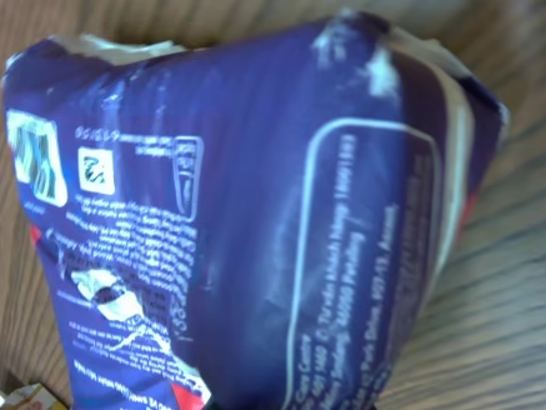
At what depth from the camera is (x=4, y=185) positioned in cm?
23.0

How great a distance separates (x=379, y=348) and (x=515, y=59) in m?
0.08

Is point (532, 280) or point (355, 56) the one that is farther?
point (532, 280)

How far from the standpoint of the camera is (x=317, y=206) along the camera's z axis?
0.06 metres

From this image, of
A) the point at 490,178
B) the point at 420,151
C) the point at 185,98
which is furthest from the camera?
the point at 490,178

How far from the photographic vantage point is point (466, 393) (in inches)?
5.87

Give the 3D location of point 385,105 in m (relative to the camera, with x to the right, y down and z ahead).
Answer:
(0.017, -0.015, 0.059)

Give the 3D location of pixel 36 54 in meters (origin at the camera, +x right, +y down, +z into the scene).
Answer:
(-0.068, -0.044, 0.119)

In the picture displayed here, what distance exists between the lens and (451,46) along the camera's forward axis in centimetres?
10.0

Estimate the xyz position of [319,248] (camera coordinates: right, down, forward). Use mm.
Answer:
(7, 7, 64)

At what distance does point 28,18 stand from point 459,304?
7.65 inches

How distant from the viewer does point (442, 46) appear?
10.0cm

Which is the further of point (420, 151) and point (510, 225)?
point (510, 225)

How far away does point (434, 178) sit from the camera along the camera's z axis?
0.206ft

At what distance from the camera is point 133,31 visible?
14.3 cm

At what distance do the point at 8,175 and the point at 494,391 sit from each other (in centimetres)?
25.2

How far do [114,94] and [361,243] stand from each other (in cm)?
7.1

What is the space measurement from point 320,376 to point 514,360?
0.334 ft

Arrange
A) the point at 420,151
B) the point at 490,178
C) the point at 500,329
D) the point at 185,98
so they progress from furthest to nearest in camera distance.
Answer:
the point at 500,329 > the point at 490,178 > the point at 185,98 > the point at 420,151

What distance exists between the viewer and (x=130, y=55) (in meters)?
0.12

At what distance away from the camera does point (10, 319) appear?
0.32 metres

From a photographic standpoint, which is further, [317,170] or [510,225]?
[510,225]

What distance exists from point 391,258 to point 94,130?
80 mm
